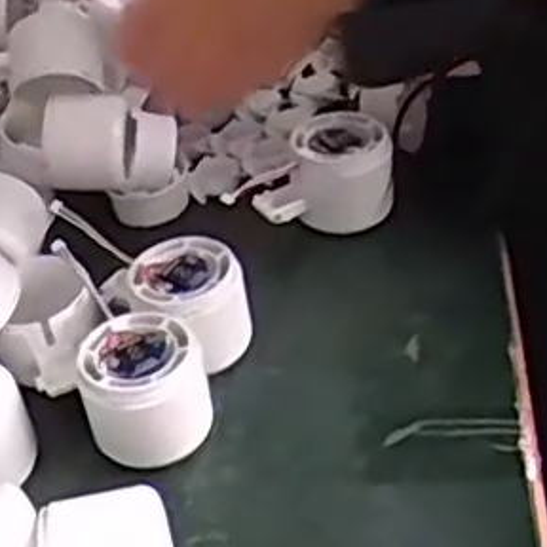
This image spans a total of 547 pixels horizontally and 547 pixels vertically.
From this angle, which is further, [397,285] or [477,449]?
[397,285]

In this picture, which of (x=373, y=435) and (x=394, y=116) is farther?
(x=394, y=116)

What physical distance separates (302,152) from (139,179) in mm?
105

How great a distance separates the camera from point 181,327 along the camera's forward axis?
0.506 metres

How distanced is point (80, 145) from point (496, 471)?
299 millimetres

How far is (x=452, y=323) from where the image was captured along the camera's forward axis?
0.567 m

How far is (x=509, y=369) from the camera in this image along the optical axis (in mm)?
534

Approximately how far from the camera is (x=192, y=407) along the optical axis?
0.507 metres

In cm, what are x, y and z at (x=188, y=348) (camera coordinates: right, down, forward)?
(-4.0, 3.5, 50.1)

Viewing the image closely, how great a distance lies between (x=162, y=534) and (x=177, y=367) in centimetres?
8.5

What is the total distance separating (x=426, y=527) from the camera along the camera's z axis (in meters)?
0.467

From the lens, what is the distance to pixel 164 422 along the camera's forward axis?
49.4 cm

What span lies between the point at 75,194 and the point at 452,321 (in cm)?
24.0

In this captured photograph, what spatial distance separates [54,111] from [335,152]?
0.541 ft

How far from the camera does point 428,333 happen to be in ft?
1.837

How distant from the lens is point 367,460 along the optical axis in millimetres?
496

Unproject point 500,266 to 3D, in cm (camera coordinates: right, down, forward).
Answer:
(12.0, -0.4, 59.5)

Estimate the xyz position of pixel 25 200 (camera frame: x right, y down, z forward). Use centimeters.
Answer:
(-14.1, -4.1, 60.0)

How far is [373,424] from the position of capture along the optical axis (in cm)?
51.4

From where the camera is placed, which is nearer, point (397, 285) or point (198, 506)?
point (198, 506)

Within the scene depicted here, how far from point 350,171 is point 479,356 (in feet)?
0.421
